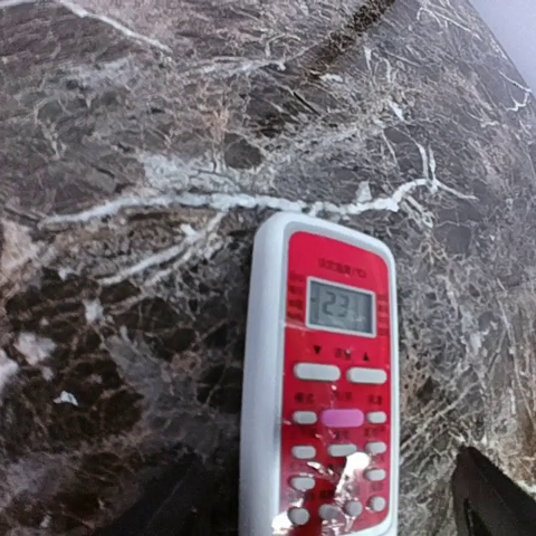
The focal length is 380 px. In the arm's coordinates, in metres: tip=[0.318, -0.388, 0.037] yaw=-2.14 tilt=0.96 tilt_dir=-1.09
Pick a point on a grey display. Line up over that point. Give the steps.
Grey display: at (342, 307)
Going straight down, the gripper lands at: (316, 469)
Offset right in the image ≈ 0.010 m
Offset up in the image ≈ 0.049 m
Image right, in the arm's axes = (cos(yaw), sin(yaw)) = (cos(-2.14), sin(-2.14)) = (-0.539, -0.842)
Image up, in the arm's axes = (-sin(yaw), cos(yaw)) = (0.842, -0.539)
Move = offset right × image right + offset up × image up = 0.010 × (-0.539, -0.842) + 0.049 × (0.842, -0.539) = (0.036, -0.035) m
Target = tip + move = (0.318, -0.388) + (0.036, -0.035) = (0.354, -0.423) m
Distance to move = √(0.036² + (-0.035)²) = 0.050 m
Lined up before moving (within 0.02 m)? 0.050 ≥ 0.02, so no
